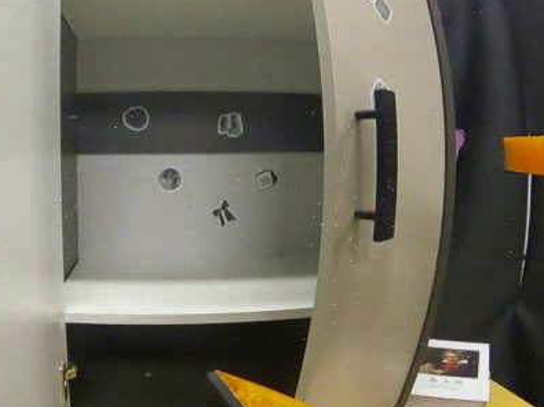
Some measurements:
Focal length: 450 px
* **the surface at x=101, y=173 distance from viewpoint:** 67.1 centimeters.
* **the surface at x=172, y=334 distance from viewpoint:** 74.0 centimeters.
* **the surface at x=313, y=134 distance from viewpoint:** 77.8 centimeters.
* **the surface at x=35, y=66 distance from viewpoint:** 30.7 centimeters.
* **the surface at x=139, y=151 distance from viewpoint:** 68.6 centimeters.
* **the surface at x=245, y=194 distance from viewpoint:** 75.4 centimeters.
